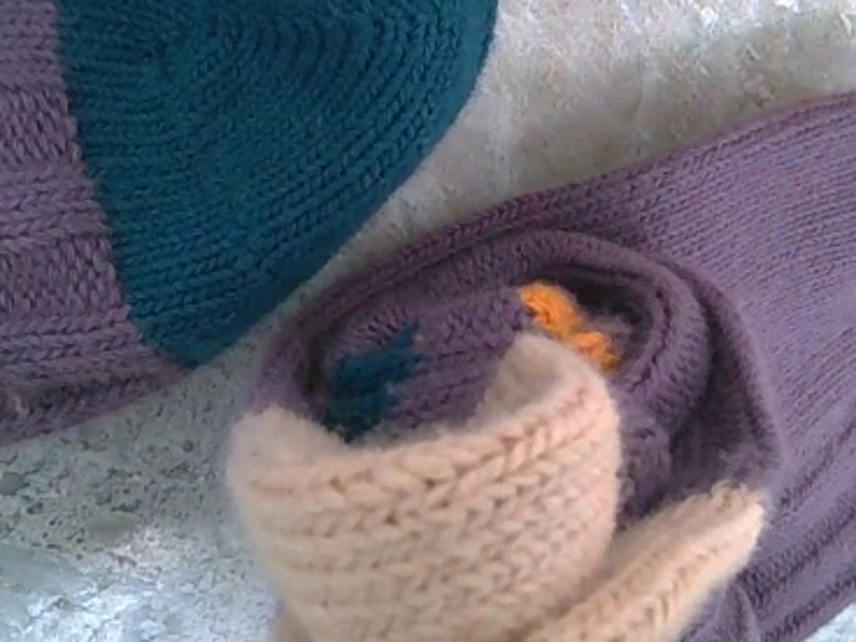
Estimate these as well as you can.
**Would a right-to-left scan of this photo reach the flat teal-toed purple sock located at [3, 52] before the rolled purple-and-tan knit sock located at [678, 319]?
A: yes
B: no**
B

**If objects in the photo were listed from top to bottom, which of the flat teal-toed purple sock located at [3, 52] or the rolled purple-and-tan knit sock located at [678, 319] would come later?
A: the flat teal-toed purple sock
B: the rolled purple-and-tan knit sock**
B

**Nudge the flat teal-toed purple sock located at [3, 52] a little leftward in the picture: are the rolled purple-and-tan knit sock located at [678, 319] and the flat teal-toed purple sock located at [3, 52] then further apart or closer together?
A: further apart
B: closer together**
A

